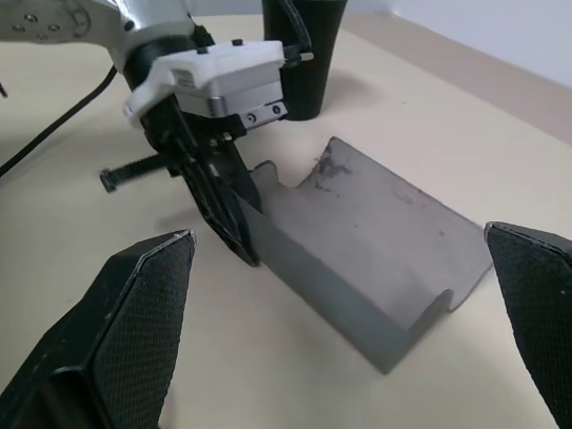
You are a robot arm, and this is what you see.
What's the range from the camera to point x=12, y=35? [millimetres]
230

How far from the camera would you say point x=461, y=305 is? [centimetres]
25.0

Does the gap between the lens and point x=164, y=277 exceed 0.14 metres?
no

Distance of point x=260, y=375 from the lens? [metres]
0.203

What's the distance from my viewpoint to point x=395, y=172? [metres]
0.355

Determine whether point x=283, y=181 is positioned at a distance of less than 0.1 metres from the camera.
no

